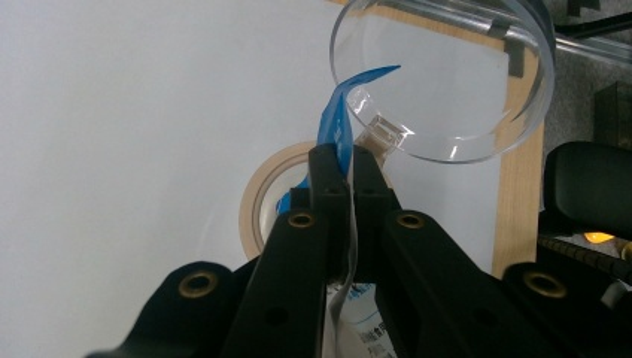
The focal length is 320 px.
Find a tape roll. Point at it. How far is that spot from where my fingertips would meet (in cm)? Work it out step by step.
Where the fingertips would meet: pixel (330, 165), depth ≈ 10.8 cm
Tape roll: pixel (273, 179), depth ≈ 16.0 cm
Ahead = object depth − fingertip depth = 16.0 − 10.8 = 5.2 cm
Right of the fingertips ≈ -2.6 cm
Down from the fingertips ≈ 0.5 cm
Total distance = √(ahead² + right² + down²) = √(5.2² + (-2.6)² + 0.5²) = 5.8 cm
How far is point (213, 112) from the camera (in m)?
0.26
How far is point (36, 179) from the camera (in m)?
0.23
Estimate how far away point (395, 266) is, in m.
0.07
